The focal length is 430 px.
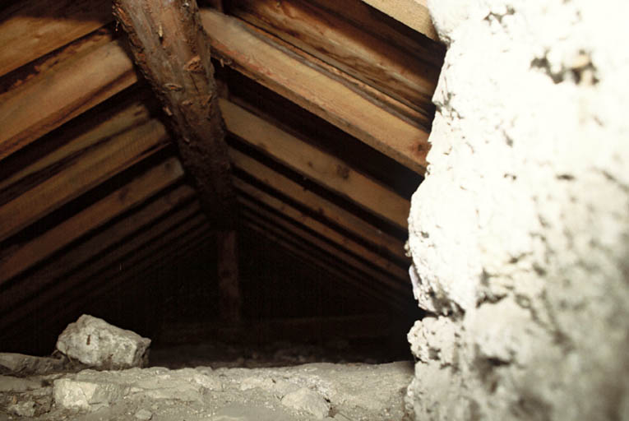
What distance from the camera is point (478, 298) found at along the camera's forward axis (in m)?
0.81

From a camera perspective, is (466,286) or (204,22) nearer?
(466,286)

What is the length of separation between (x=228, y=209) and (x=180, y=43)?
7.01 ft

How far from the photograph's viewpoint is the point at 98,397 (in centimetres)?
122

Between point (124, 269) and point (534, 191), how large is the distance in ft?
11.5

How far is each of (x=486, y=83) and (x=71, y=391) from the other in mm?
1352

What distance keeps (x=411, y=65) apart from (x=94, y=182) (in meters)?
1.55

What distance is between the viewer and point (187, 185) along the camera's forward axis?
10.1 ft

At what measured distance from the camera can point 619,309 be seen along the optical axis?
1.74 ft

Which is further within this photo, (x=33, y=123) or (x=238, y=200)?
(x=238, y=200)

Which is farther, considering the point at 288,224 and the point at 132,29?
the point at 288,224

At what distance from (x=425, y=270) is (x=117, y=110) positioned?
1.64 metres

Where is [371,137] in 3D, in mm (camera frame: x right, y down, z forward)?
(210, -269, 1600)

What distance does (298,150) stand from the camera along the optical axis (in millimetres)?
2162

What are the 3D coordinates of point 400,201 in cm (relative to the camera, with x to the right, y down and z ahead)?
(42, -4, 212)

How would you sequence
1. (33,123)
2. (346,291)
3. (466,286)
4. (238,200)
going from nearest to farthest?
(466,286) < (33,123) < (238,200) < (346,291)

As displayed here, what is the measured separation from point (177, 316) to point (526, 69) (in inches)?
221

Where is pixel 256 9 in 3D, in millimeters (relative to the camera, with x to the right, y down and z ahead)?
(-204, -714, 1537)

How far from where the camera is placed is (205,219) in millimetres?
4066

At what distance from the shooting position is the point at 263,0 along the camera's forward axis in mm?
1487

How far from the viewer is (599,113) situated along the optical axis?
619 millimetres

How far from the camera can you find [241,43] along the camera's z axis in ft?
5.18

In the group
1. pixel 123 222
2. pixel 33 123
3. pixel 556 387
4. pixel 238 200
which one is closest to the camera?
pixel 556 387
